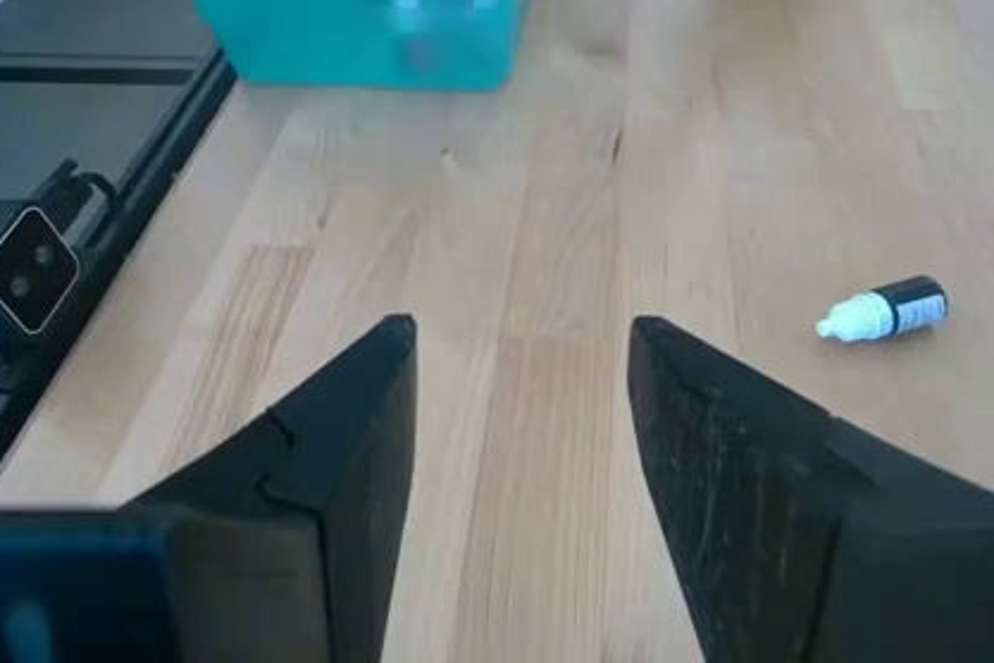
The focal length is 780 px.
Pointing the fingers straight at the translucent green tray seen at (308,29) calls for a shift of 93 mm left and 8 mm up.
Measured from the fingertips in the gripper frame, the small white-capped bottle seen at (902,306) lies 159 mm right, 75 mm down and 169 mm forward.
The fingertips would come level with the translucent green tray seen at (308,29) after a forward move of 345 mm.
